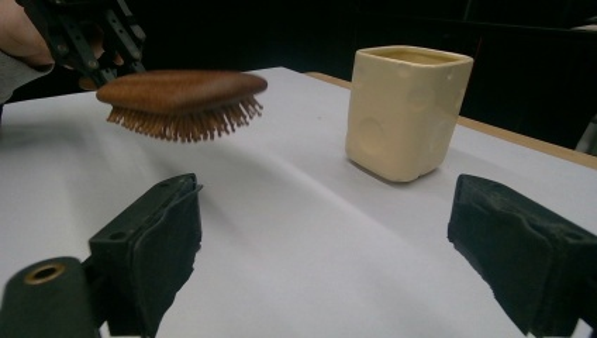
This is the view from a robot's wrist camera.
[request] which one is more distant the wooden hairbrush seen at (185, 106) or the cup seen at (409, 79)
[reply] the cup
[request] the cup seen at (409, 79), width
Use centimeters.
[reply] 9.7 centimeters
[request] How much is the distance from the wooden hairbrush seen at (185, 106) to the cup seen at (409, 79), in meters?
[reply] 0.164 meters
